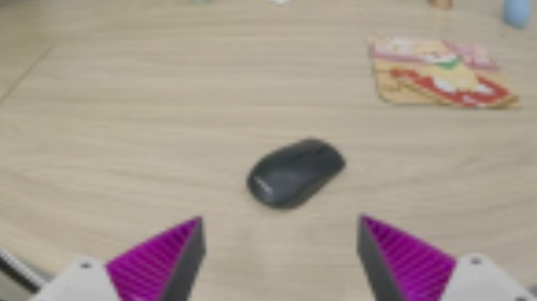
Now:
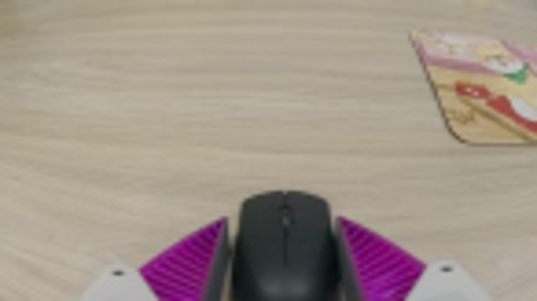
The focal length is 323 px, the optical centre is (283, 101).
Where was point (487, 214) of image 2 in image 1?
[397, 140]
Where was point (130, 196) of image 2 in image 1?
[184, 129]
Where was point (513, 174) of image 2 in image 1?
[422, 121]
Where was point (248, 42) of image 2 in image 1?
[254, 46]
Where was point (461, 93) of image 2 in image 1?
[394, 75]
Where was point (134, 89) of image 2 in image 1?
[181, 75]
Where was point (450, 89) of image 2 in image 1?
[386, 72]
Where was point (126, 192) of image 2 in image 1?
[182, 127]
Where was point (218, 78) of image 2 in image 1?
[235, 68]
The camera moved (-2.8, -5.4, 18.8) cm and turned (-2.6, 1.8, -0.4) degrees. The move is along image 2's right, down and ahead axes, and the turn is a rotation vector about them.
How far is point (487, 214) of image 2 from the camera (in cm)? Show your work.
Same point in image 1: (397, 140)
Lens distortion: too large to triangulate
Estimated depth ~ 19.7 cm
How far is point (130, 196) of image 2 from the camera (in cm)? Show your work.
Same point in image 1: (184, 129)
Lens distortion: too large to triangulate
Estimated depth ~ 21.3 cm
